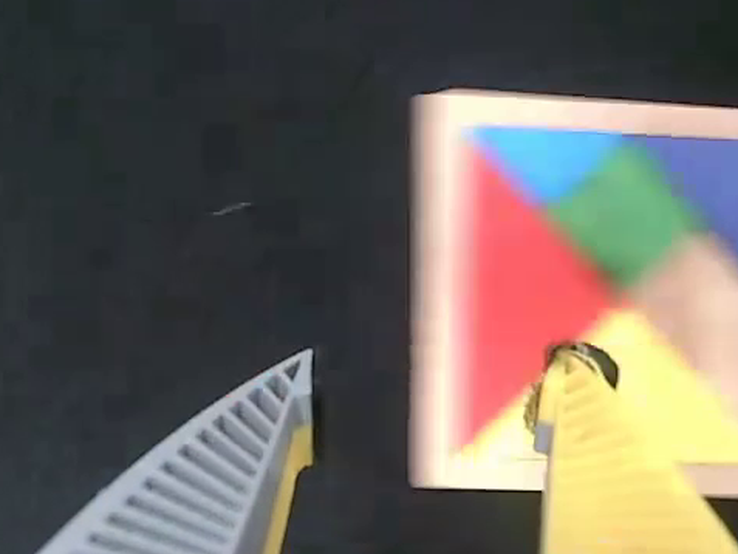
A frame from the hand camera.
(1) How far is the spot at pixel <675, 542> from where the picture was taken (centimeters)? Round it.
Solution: 8 centimeters.
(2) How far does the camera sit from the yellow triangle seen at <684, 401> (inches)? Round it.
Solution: 9 inches.
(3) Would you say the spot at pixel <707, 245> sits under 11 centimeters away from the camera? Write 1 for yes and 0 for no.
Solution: 0
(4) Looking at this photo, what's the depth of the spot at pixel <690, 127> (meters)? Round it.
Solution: 0.21 meters.
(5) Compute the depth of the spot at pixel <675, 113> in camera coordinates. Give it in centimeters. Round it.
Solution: 21 centimeters.
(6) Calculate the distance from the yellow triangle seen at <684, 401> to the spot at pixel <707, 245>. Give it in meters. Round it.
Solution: 0.05 meters.
